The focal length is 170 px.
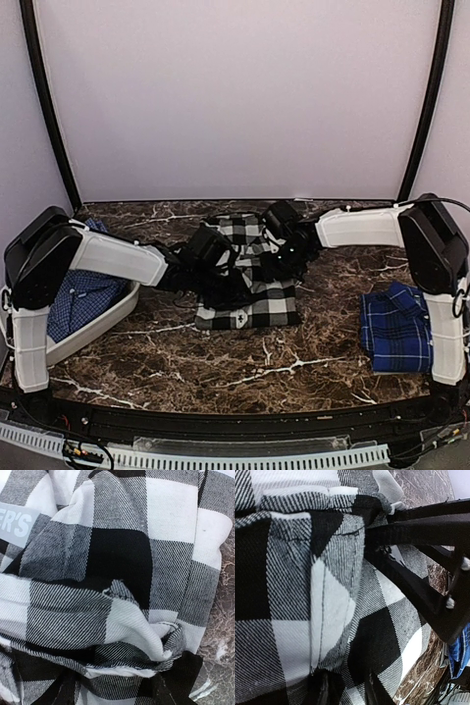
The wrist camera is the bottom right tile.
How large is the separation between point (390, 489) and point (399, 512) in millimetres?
20

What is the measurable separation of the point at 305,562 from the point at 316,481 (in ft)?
0.151

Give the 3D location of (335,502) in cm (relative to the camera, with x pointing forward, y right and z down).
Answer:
(6.4, -0.7, -3.5)

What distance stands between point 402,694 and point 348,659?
0.185m

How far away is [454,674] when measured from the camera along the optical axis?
0.279 meters

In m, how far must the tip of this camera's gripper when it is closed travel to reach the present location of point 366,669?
0.013

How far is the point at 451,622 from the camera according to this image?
7.2 centimetres

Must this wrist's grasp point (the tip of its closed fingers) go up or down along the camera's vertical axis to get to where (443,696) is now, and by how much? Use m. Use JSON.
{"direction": "down", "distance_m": 0.287}

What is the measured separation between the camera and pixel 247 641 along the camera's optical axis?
5.2cm

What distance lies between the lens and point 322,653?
0.070m

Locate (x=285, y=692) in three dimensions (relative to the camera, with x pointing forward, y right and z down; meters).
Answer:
(0.064, -0.031, 0.049)

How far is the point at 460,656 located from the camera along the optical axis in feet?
0.889

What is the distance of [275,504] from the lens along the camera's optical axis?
52 millimetres

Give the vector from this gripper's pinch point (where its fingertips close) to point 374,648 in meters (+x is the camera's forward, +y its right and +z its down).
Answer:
(0.001, 0.016, -0.019)

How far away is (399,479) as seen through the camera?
6.72 inches

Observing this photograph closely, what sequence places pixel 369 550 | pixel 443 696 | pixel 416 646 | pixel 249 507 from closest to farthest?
1. pixel 249 507
2. pixel 369 550
3. pixel 416 646
4. pixel 443 696

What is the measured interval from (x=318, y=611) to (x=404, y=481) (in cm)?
20.0

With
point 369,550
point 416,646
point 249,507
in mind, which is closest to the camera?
point 249,507

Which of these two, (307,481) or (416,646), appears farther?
(416,646)

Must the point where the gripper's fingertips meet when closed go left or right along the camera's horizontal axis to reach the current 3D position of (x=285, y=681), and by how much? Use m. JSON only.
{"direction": "left", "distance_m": 0.027}

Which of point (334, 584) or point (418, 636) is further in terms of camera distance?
point (418, 636)

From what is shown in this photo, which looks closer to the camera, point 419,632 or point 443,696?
point 419,632

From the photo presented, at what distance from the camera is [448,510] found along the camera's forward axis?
0.100 m

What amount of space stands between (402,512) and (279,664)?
0.428 feet

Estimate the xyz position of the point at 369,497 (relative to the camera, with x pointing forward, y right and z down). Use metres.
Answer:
(0.076, 0.009, -0.045)

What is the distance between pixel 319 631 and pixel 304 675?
25 millimetres

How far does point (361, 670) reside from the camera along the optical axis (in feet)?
0.288
